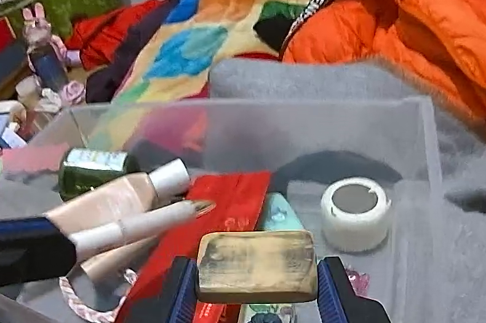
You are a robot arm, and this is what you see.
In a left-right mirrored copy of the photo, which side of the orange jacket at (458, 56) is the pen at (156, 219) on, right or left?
Right
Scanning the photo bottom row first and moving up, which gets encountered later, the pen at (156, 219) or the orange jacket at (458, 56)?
The orange jacket
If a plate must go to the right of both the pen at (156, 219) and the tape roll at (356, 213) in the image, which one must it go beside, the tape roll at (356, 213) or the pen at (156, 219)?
The tape roll
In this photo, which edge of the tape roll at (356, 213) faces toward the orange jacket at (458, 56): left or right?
Right
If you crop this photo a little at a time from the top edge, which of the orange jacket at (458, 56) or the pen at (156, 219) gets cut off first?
The orange jacket
